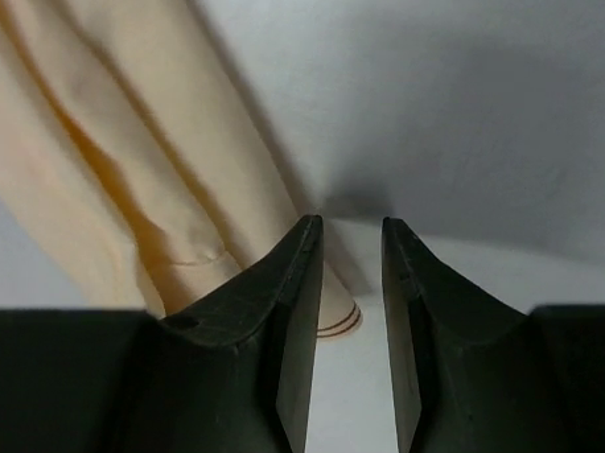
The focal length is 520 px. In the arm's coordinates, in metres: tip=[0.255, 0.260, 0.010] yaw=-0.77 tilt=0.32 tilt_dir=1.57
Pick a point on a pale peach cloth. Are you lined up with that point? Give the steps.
Pale peach cloth: at (83, 90)
Spot straight below the gripper: (345, 209)
Error right in the image ≈ -0.068 m
Error up in the image ≈ 0.036 m
Image right, in the arm's axes = (cos(yaw), sin(yaw)) = (cos(-0.77), sin(-0.77)) = (0.718, -0.696)
Image up, in the arm's axes = (-sin(yaw), cos(yaw)) = (0.696, 0.718)
Move = error right × image right + error up × image up = -0.068 × (0.718, -0.696) + 0.036 × (0.696, 0.718) = (-0.024, 0.073) m
New position = tip + move = (0.255, 0.260) + (-0.024, 0.073) = (0.231, 0.333) m
Distance to move = √((-0.024)² + 0.073²) = 0.077 m
Lined up (within 0.02 m)? 0.077 ≥ 0.02, so no
